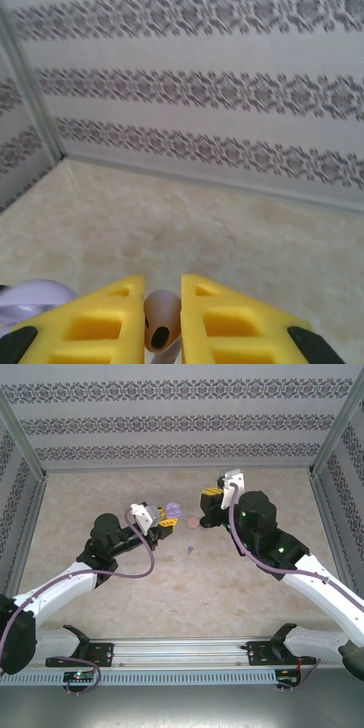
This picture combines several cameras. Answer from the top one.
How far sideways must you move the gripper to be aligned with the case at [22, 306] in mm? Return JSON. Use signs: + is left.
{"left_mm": 67}
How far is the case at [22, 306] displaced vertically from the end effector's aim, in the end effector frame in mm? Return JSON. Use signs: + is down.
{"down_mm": 53}
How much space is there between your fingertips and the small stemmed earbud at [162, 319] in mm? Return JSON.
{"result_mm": 12}
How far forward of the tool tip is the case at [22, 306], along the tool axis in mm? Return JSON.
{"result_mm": 41}
